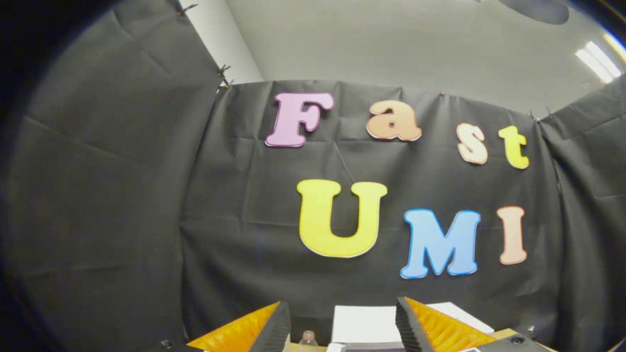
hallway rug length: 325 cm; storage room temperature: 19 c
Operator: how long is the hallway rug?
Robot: the hallway rug is 325 cm long.
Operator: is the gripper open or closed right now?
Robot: the gripper is open, with a gap between its two fingers.
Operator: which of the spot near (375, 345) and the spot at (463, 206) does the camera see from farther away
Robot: the spot at (463, 206)
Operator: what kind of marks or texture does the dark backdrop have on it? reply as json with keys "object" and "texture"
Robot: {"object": "dark backdrop", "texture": "creases and wrinkles"}
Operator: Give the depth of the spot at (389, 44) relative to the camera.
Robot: 1786 mm
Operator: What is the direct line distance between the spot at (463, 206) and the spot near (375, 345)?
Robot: 748 mm
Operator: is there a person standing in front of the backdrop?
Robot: no, there's nobody standing in front of it.
